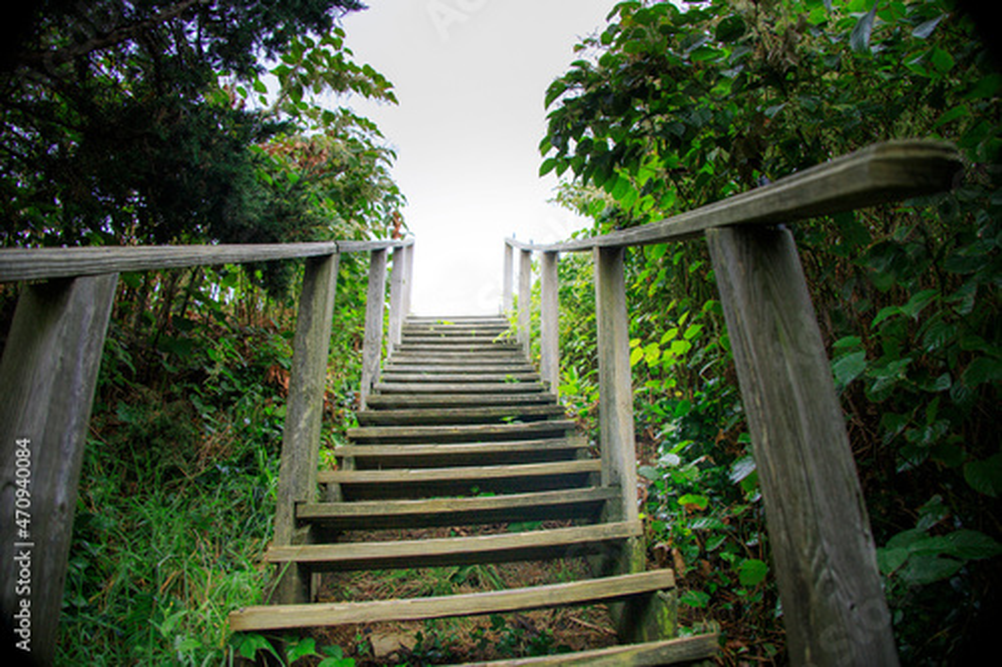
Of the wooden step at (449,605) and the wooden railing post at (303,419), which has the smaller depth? The wooden step
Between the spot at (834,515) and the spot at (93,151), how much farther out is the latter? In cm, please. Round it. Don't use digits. Eighty centimetres
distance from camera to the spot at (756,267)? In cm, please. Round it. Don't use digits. Eighty-eight centimetres
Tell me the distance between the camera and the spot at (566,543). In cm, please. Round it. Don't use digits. One hundred fifty-two centimetres
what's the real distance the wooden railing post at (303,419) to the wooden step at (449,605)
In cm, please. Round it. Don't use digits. Sixty-eight centimetres
